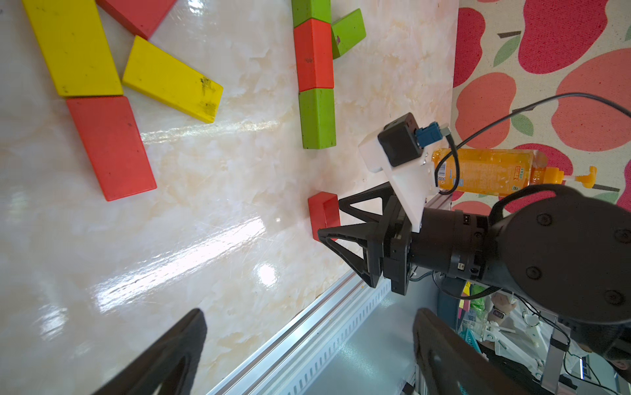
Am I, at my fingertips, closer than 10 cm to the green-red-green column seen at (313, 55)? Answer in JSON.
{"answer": false}
